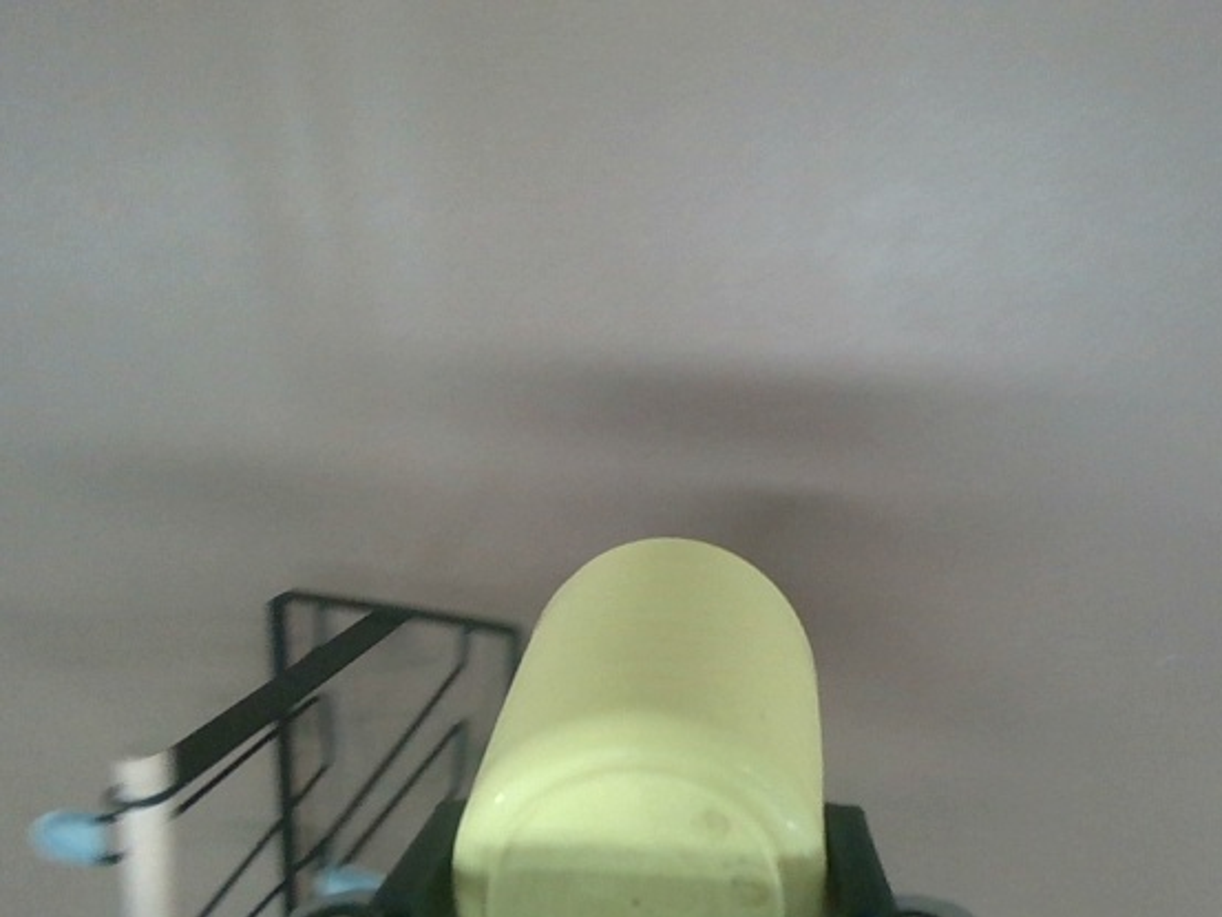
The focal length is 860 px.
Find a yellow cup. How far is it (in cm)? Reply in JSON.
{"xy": [641, 856], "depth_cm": 12.6}
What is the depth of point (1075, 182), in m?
0.34
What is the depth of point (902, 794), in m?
0.42
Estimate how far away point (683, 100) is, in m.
0.35
